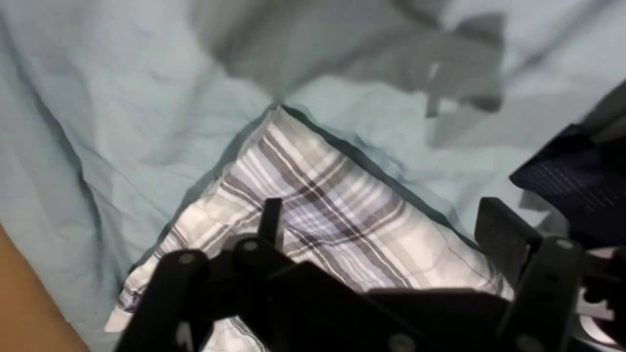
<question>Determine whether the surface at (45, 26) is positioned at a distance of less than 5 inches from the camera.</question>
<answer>nope</answer>
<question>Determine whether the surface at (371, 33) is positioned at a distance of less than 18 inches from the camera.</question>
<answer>yep</answer>
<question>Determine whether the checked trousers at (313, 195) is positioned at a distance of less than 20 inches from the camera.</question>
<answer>yep</answer>
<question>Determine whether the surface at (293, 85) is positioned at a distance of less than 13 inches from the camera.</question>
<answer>yep</answer>
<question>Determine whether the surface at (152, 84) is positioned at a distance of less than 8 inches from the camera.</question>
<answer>nope</answer>
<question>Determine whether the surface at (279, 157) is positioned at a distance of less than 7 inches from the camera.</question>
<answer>nope</answer>
